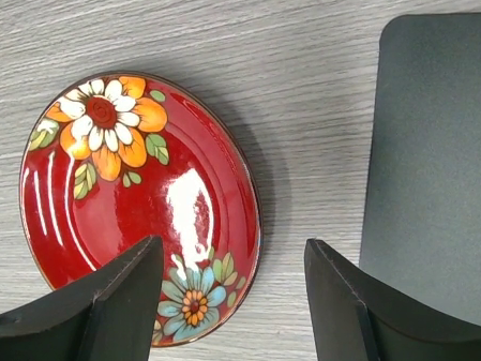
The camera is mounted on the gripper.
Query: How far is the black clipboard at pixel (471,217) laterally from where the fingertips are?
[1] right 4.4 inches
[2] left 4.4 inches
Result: [1] right 4.4 inches
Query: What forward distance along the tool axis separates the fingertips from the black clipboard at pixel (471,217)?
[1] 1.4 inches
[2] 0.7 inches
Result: [1] 1.4 inches
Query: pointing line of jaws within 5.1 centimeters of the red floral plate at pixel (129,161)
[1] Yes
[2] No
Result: [2] No
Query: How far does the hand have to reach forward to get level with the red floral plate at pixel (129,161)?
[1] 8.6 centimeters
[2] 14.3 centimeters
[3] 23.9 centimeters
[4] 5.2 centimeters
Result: [1] 8.6 centimeters
